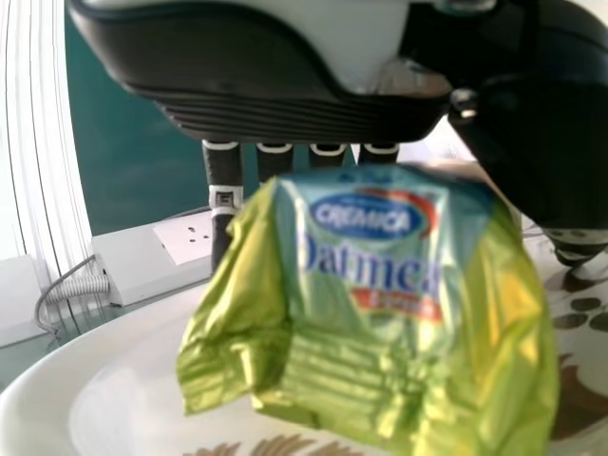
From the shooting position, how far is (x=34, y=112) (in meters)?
0.429

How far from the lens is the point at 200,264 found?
46.7 centimetres

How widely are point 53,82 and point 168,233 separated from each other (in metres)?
0.295

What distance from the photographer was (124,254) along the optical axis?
444 mm

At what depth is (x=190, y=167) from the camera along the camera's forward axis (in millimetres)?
575

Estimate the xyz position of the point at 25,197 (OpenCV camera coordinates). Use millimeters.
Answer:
(-386, -29, 410)

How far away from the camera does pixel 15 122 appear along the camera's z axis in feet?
1.346

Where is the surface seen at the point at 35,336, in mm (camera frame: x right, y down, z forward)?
(-297, 127, 320)

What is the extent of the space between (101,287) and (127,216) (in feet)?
0.394

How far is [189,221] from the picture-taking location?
0.520 metres

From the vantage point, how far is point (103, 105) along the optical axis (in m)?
0.497

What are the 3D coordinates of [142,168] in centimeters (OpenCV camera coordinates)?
(-25.5, -7.6, 52.4)

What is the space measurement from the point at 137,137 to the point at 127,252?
18.8 cm

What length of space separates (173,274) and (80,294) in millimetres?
127

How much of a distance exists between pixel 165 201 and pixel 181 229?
0.066 m

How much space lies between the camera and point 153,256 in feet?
1.488

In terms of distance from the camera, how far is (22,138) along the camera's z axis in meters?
0.415

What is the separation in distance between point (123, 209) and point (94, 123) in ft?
0.452
